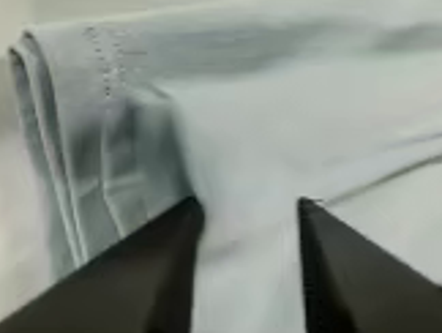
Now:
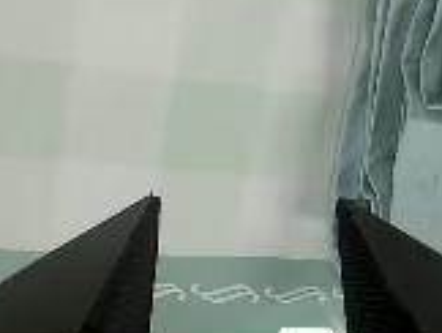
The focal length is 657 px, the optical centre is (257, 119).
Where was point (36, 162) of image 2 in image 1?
out of view
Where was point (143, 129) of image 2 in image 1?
out of view
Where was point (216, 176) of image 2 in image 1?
out of view
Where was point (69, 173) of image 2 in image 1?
out of view
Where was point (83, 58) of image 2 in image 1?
out of view
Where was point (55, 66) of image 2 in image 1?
out of view
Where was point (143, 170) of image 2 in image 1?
out of view
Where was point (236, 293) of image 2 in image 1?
out of view
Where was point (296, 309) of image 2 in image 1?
out of view
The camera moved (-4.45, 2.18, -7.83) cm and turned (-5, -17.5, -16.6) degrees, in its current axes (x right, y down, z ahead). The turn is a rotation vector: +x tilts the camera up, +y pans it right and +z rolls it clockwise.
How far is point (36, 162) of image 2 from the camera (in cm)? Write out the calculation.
In image 1: out of view, so can't triangulate
Estimated depth: about 25.1 cm
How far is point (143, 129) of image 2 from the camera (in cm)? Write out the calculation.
In image 1: out of view, so can't triangulate
Estimated depth: about 25.9 cm
